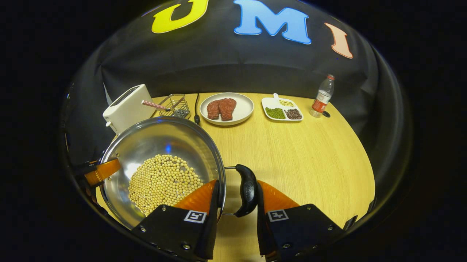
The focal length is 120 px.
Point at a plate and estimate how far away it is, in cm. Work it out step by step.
Pixel: (242, 112)
Endpoints: (199, 108), (253, 108)
Apparent size = 253 - 199 = 54 px
True size ≈ 20.3 cm
Depth = focal length * true size / apparent size = 120 * 20.3 / 54 = 45.1 cm
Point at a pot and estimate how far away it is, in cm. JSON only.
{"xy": [164, 135], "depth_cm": 20.6}
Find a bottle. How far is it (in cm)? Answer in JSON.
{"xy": [326, 87], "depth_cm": 31.0}
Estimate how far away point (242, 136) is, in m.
0.358
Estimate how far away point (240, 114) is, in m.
0.421
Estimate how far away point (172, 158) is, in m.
0.206
